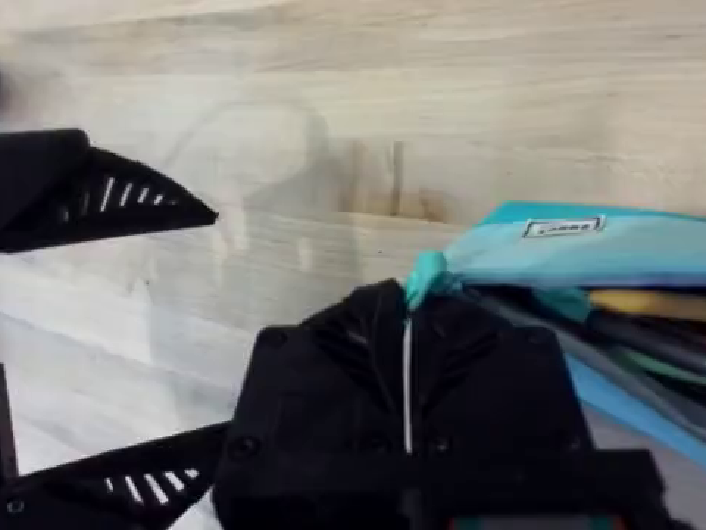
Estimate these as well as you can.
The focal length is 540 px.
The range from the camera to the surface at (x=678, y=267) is 0.19 m.
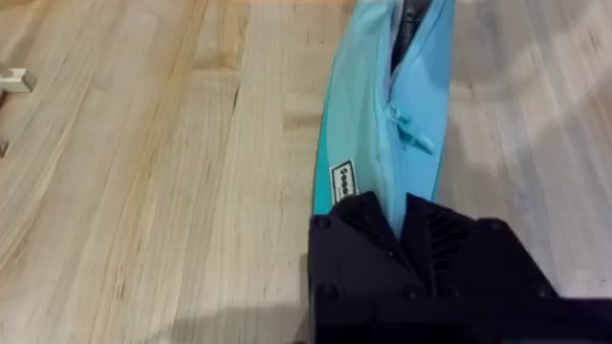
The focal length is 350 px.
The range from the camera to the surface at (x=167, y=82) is 0.32 m.
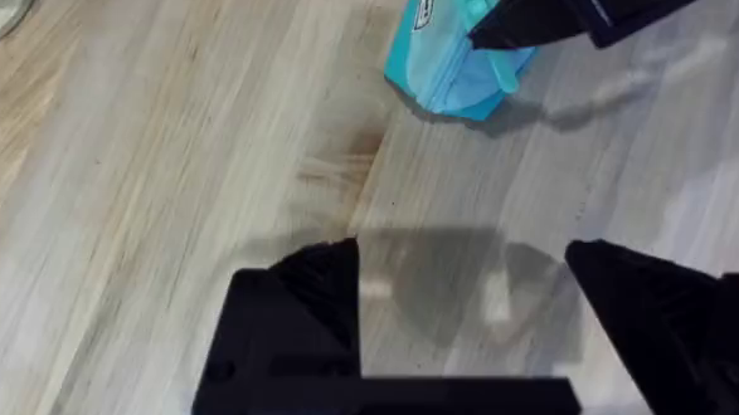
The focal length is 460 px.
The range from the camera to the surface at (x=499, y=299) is 0.30 m.
